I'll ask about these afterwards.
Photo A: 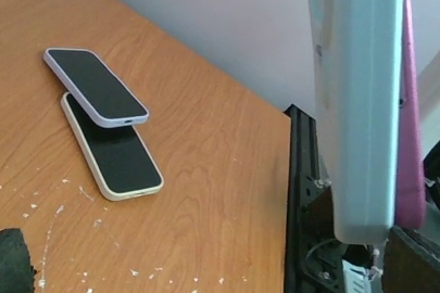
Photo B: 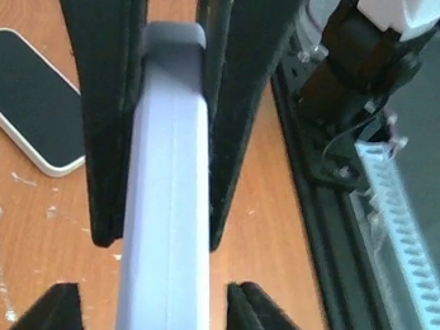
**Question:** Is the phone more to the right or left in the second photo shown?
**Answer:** Left.

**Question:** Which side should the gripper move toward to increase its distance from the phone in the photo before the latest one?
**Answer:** Right.

